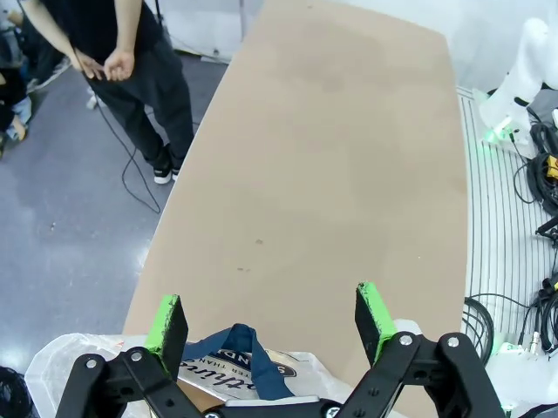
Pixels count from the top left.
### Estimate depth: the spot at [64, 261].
1.120 m

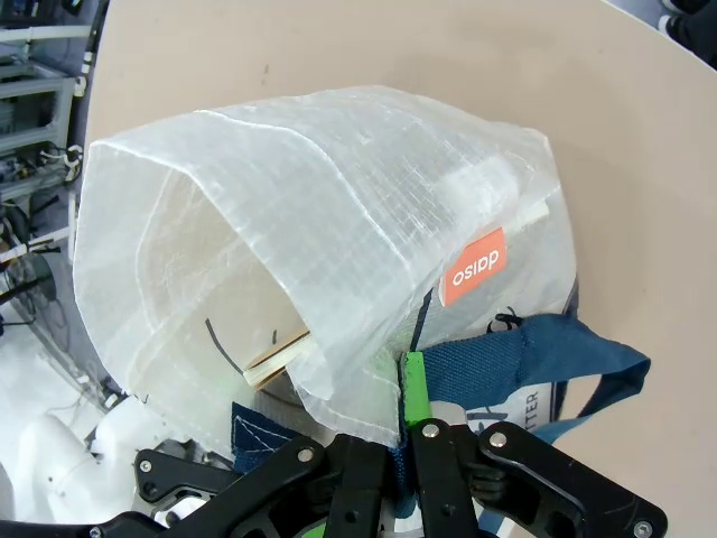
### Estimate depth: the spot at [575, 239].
0.309 m

